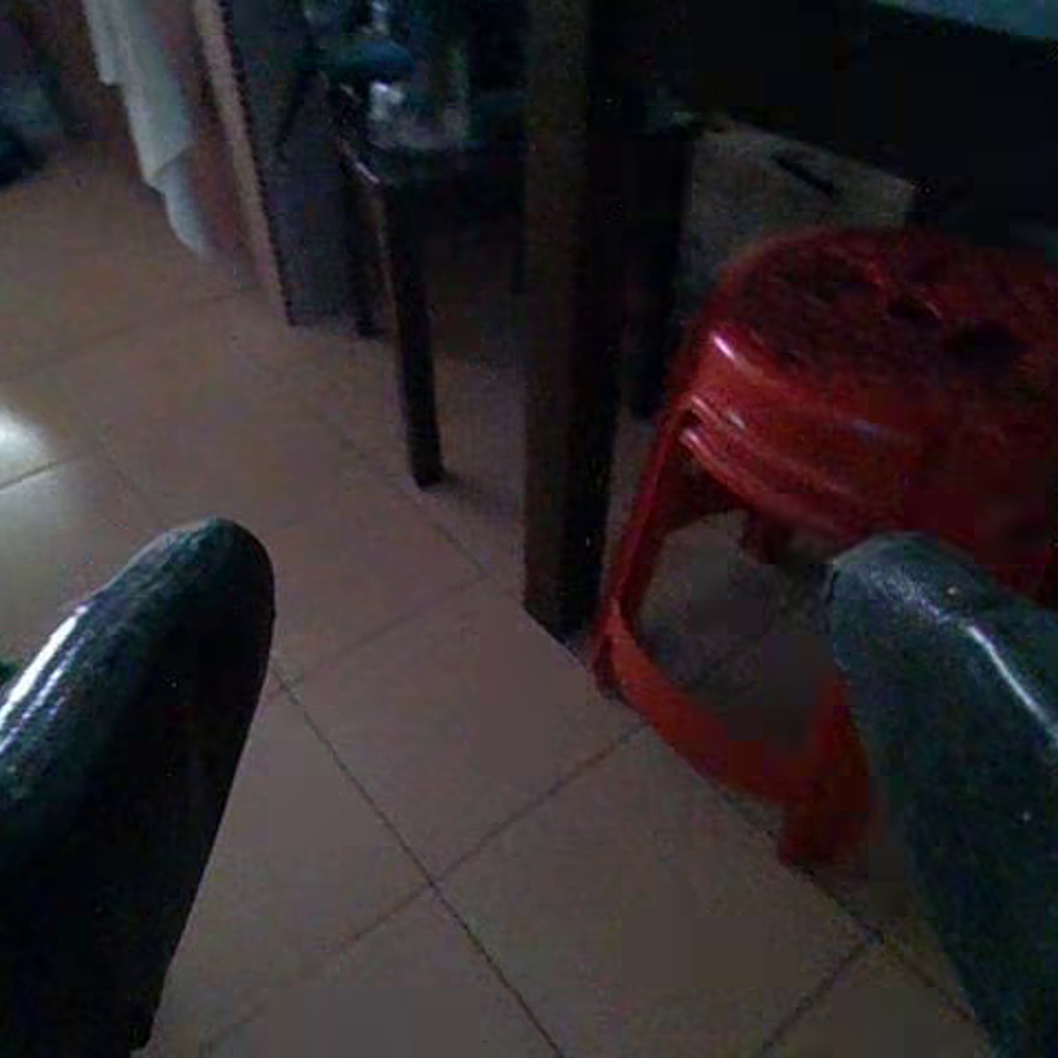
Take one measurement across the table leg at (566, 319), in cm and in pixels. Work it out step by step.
True span: about 7.8 cm
Endpoints: (526, 319), (621, 319)
Span in the image = 621 - 526 = 95 px
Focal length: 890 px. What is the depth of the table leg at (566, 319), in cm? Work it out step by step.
Distance = focal length * true span / span in the image = 890 * 7.8 / 95 = 73.1 cm
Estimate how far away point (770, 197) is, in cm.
110.0
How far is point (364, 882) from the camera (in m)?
0.804
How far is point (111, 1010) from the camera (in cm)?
6.6
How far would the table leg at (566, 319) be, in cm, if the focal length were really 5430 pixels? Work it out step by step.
Distance = focal length * true span / span in the image = 5430 * 7.8 / 95 = 445.8 cm
